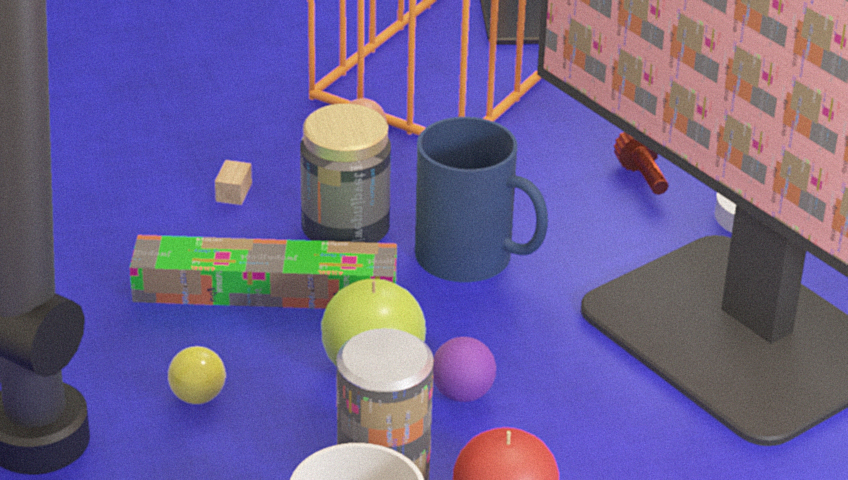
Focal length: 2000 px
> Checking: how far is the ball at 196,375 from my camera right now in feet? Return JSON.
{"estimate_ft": 4.9}
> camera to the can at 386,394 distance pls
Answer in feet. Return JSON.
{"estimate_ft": 4.4}
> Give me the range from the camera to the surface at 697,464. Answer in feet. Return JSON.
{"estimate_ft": 4.8}
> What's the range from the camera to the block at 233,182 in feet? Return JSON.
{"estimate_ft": 5.6}
